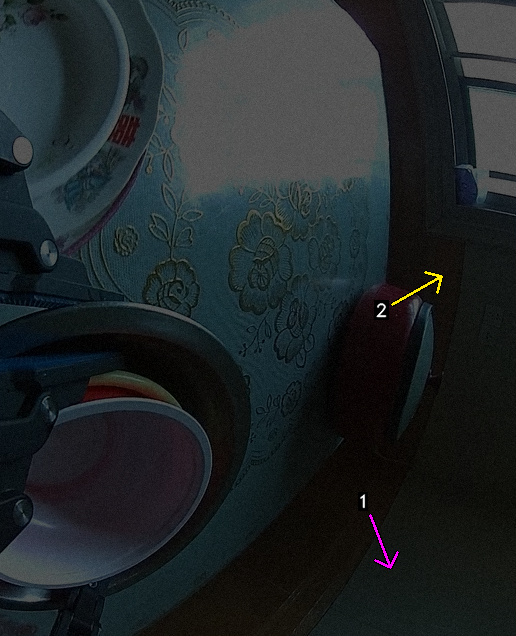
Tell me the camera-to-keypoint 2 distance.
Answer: 124.5 cm
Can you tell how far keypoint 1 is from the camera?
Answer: 98.7 cm
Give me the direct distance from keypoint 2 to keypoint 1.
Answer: 118.8 cm
